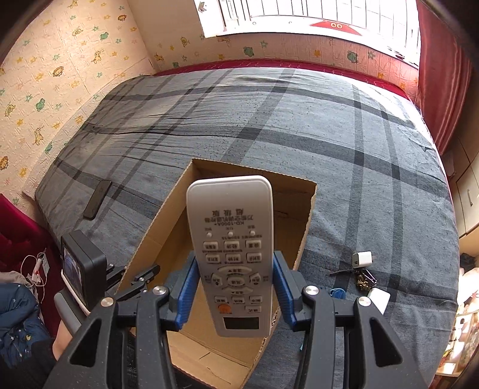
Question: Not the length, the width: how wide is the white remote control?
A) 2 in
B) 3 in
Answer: A)

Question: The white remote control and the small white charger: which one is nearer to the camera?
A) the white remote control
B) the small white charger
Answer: A)

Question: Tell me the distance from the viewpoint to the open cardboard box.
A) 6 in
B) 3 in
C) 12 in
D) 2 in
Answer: C)

